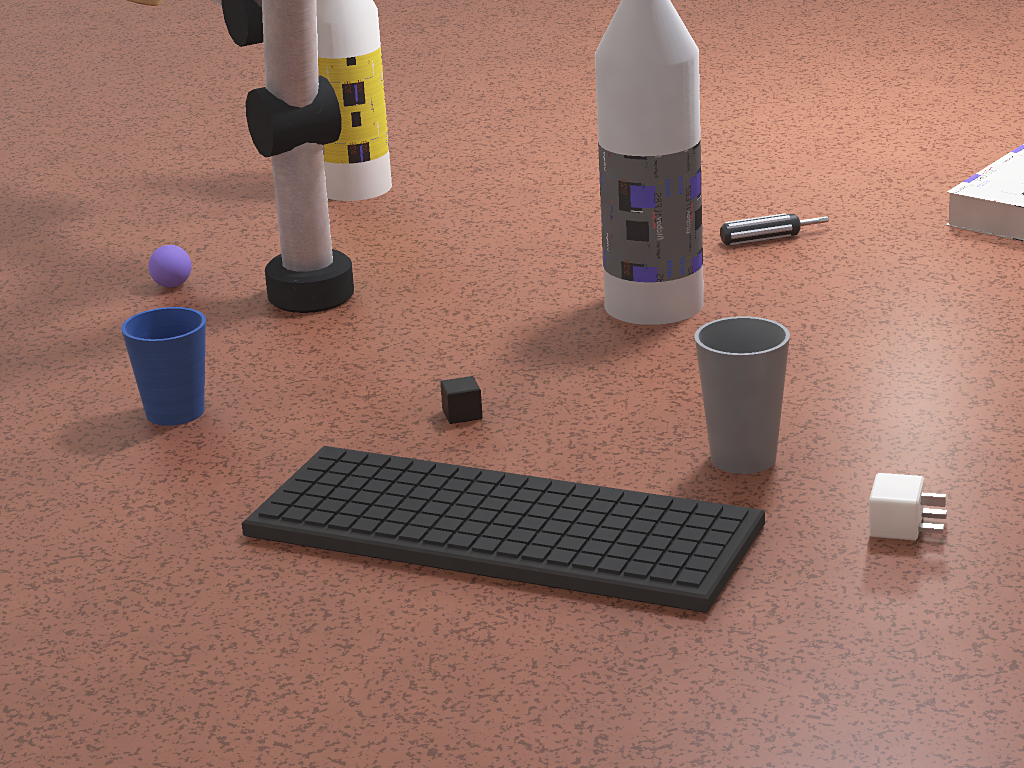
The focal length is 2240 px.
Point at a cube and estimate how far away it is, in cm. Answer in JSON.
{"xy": [461, 399], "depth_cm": 179.1}
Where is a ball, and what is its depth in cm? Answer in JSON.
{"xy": [169, 266], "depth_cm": 207.1}
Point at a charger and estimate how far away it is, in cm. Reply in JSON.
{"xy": [903, 507], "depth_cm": 157.5}
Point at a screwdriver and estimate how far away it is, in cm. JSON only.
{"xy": [764, 228], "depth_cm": 210.9}
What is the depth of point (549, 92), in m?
2.57
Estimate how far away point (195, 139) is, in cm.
248.8
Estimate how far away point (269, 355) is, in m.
1.94
